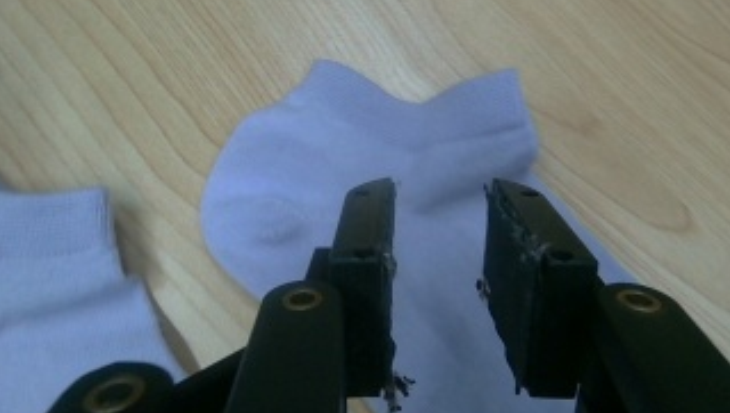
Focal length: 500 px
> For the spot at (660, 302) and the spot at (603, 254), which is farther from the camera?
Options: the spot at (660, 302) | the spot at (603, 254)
the spot at (603, 254)
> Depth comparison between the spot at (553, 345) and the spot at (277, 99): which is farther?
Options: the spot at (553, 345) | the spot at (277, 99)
the spot at (277, 99)
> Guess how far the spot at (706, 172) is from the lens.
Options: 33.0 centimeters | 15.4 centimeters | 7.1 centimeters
15.4 centimeters
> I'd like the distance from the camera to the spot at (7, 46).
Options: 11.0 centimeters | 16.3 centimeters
16.3 centimeters
